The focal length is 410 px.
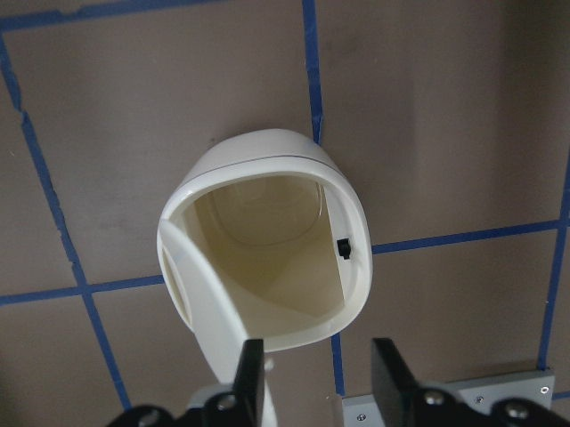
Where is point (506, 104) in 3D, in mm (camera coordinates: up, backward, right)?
(93, -360, 189)

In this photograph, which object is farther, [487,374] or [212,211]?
[487,374]

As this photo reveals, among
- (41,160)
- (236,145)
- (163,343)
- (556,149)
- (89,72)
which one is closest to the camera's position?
(236,145)

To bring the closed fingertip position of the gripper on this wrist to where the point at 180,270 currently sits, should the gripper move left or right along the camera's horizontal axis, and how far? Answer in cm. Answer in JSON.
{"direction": "left", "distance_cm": 7.8}

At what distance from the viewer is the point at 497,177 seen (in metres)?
0.386

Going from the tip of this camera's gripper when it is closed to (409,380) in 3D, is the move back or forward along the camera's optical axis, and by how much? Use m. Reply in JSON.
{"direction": "back", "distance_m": 0.037}

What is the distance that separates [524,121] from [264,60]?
23.6cm

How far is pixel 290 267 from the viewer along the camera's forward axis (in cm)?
36.1

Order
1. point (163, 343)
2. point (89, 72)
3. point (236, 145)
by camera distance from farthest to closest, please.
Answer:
point (163, 343)
point (89, 72)
point (236, 145)

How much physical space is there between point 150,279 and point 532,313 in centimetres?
40.9

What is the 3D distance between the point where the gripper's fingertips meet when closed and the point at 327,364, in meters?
0.321

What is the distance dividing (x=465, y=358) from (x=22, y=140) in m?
0.499

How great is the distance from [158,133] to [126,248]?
0.386ft

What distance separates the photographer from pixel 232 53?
330 mm

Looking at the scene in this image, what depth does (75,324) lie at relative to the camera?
420 mm

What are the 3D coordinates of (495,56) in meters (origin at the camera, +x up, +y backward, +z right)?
(0.129, -0.344, 0.172)

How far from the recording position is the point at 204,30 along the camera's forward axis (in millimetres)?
322

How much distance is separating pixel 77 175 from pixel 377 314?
1.056 feet

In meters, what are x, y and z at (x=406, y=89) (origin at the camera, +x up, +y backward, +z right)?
(0.103, -0.350, 0.099)

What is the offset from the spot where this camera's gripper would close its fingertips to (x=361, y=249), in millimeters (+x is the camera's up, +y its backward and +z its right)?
(36, -91, 32)

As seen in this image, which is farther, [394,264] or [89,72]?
[394,264]

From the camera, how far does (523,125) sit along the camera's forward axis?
0.369m

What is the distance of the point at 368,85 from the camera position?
0.346 meters

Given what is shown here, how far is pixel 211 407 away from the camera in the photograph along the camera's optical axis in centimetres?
10.9

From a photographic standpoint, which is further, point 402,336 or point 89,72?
point 402,336

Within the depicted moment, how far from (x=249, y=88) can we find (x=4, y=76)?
19.4 cm

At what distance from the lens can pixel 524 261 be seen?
0.424 m
